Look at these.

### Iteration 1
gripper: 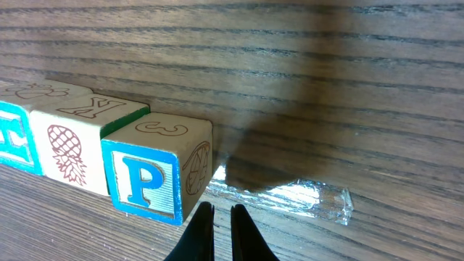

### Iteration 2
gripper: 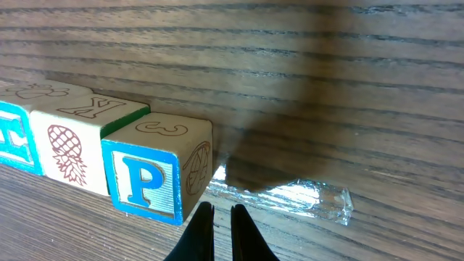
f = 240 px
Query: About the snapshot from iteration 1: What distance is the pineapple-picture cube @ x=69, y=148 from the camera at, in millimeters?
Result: 85 mm.
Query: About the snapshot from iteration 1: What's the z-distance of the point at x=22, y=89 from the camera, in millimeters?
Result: 97 mm.
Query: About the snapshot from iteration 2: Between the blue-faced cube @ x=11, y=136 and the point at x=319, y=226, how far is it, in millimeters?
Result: 132 mm.
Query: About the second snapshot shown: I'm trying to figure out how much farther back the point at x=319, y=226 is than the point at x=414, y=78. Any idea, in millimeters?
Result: 30 mm.
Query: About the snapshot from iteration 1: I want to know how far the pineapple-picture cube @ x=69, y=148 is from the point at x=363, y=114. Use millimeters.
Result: 105 mm.
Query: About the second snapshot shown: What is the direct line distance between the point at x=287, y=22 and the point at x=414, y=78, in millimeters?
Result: 43 mm.
